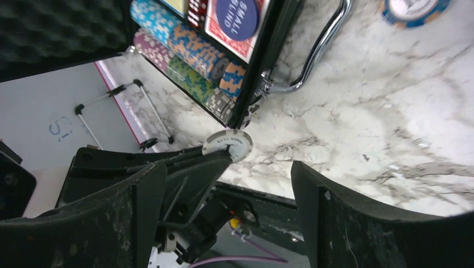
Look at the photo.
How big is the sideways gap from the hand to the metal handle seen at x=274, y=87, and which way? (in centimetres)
right: 4.2 cm
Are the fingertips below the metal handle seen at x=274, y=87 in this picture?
yes
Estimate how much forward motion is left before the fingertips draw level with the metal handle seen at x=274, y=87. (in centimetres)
11.4 cm
